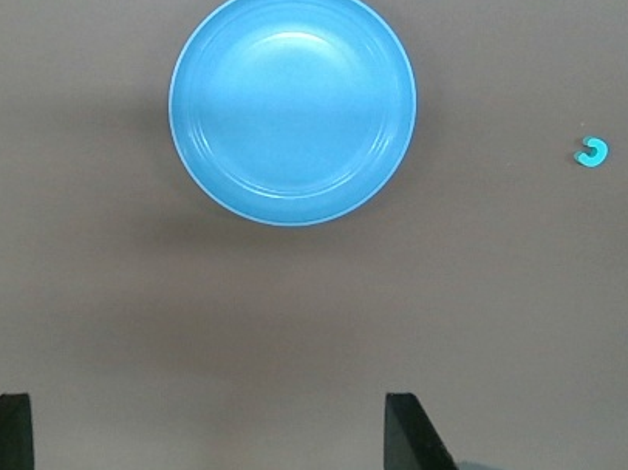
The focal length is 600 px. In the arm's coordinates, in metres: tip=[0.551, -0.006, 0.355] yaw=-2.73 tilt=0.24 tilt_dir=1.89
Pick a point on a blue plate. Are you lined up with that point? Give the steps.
Blue plate: at (293, 84)
Where the gripper would land: (243, 116)
Gap right in the picture ~ 0.041 m
Gap up in the picture ~ 0.026 m
Picture right, in the arm's axes = (cos(yaw), sin(yaw)) = (cos(-2.73), sin(-2.73)) = (-0.916, -0.400)
Picture up, in the arm's axes = (-sin(yaw), cos(yaw)) = (0.400, -0.916)
Move = gap right * picture right + gap up * picture up = 0.041 * (-0.916, -0.400) + 0.026 * (0.400, -0.916) = (-0.027, -0.040) m
New position = tip + move = (0.551, -0.006) + (-0.027, -0.040) = (0.524, -0.046) m
Length of the move = sqrt((-0.027)**2 + (-0.040)**2) = 0.048 m
Lined up (within 0.02 m)? 0.048 >= 0.02, so no
